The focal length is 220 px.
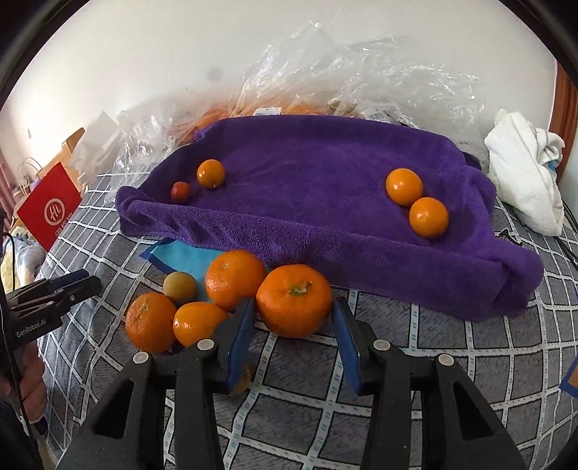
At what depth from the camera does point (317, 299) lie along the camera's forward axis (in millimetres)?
108

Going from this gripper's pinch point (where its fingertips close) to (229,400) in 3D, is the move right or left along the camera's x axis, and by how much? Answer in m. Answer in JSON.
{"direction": "left", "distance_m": 0.036}

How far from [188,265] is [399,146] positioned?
0.266 metres

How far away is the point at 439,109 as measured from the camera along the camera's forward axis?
0.248m

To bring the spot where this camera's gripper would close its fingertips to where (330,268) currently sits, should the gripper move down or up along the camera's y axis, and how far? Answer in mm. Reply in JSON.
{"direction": "up", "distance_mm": 23}

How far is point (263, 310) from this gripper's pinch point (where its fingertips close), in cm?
2.6

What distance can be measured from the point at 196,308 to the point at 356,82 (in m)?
0.375

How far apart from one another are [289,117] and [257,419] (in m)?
0.320

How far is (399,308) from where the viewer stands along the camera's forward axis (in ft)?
0.416

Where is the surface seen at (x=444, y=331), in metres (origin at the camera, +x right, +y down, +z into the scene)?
(0.096, 0.054, 0.110)

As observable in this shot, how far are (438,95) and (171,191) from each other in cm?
40.2

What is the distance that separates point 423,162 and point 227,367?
275 mm

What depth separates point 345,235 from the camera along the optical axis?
0.123m

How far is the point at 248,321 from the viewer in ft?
0.324

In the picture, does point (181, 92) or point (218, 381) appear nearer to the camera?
point (218, 381)

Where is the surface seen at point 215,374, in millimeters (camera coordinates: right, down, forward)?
(-27, 44, 64)

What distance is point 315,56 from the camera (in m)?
0.269

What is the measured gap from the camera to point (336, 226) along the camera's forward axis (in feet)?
0.559

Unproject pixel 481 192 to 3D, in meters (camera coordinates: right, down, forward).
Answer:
(0.166, -0.047, 0.141)

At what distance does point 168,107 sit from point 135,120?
79 mm

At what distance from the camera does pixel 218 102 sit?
0.351 metres

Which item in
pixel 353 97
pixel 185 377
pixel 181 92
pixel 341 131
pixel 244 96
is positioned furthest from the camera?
pixel 181 92

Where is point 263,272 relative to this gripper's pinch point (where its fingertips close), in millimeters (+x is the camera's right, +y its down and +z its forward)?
(-19, -20, 4)

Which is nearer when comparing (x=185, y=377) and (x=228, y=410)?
(x=185, y=377)

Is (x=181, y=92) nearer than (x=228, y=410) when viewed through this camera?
No

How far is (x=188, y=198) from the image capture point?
0.212 metres

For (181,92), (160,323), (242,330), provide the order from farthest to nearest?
(181,92), (160,323), (242,330)
